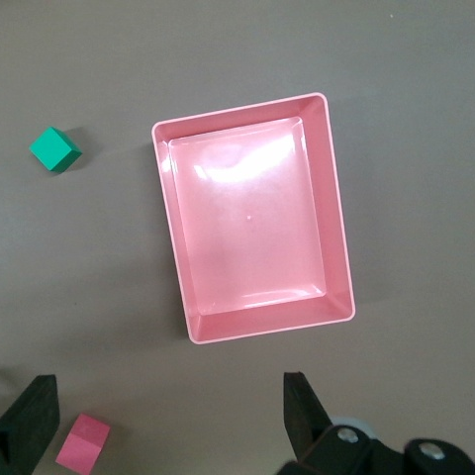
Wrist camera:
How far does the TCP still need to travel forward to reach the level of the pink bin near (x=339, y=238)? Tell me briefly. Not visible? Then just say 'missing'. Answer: Looks like 378 mm.
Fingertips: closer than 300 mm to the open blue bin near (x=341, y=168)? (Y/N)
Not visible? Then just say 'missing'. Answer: missing
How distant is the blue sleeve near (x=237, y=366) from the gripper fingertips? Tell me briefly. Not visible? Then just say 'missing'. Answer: missing
